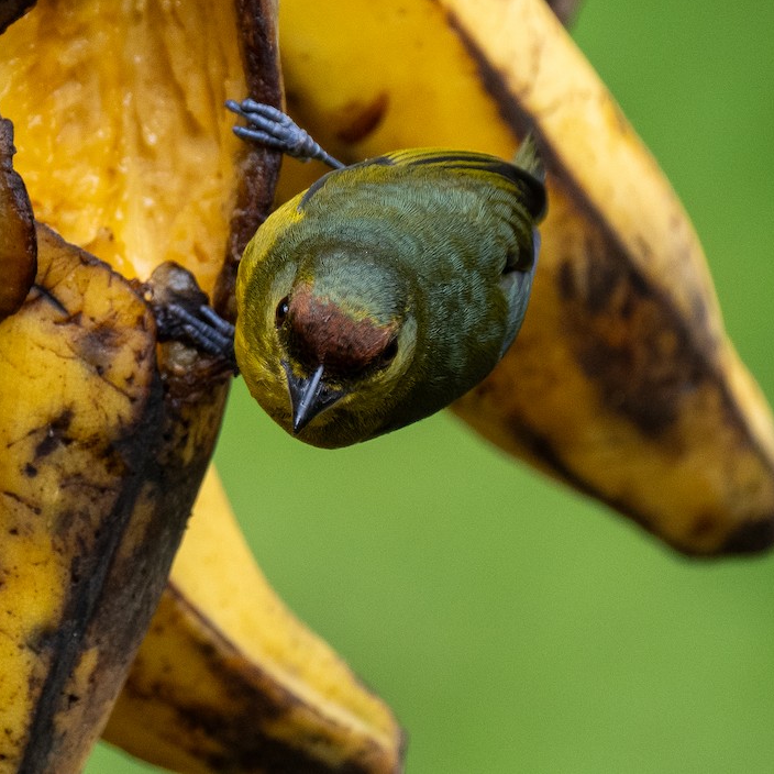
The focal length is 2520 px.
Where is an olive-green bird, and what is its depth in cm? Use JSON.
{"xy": [383, 283], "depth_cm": 40.4}
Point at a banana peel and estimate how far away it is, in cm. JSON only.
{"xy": [15, 527], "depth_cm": 28.7}
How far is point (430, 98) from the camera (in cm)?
33.9
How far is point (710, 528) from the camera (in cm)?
36.7
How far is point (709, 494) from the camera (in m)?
0.364
